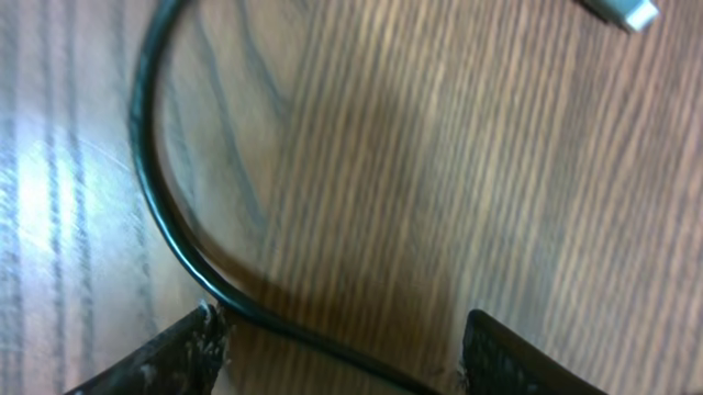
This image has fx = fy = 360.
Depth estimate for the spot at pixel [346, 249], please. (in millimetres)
104
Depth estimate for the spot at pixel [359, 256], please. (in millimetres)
105
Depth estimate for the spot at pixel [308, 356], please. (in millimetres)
104
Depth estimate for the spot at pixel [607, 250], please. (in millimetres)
114
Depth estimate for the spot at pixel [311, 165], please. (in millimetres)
102
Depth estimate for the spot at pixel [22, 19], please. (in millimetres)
91
